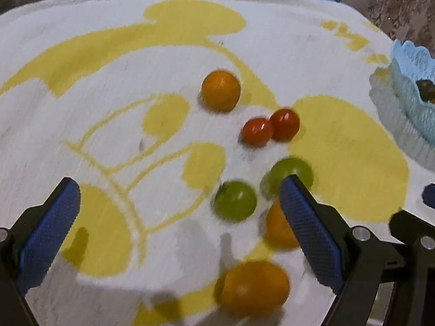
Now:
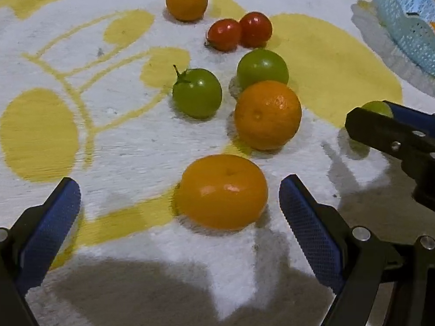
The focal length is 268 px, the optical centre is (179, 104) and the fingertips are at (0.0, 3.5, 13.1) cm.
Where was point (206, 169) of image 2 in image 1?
[245, 276]
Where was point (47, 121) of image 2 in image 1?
[98, 217]
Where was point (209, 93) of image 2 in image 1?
[246, 202]
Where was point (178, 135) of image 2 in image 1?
[218, 235]
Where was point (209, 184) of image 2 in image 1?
[244, 282]
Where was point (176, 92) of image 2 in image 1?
[218, 201]
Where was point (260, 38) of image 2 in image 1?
[289, 135]
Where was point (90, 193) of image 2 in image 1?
[144, 287]
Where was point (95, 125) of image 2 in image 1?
[145, 226]
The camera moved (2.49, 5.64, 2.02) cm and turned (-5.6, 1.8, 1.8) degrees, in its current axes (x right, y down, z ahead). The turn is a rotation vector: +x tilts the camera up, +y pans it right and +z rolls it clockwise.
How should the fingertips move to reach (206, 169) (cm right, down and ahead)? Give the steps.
Same point in image 1: (245, 276)
Lens distortion: too large to triangulate
Depth by eye ~ 11.9 cm
Right of the camera = (x - centre x) * depth / focal length = (206 - 179) * 11.9 / 268 = 1.2 cm
Down from the camera = (y - centre y) * depth / focal length = (169 - 104) * 11.9 / 268 = 2.9 cm
From the fingertips = (right, down, depth) - fingertips = (1.2, 2.9, 11.9) - (0.0, 3.5, 13.1) = (1.2, -0.6, -1.2) cm
Between the fingers? yes
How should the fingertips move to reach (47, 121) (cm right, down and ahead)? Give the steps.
Same point in image 1: (98, 217)
Lens distortion: too large to triangulate
Depth by eye ~ 15.9 cm
Right of the camera ~ -8.6 cm
Down from the camera ~ 1.0 cm
From the fingertips = (right, down, depth) - fingertips = (-8.6, 1.0, 15.9) - (0.0, 3.5, 13.1) = (-8.6, -2.5, 2.8) cm
Between the fingers? no
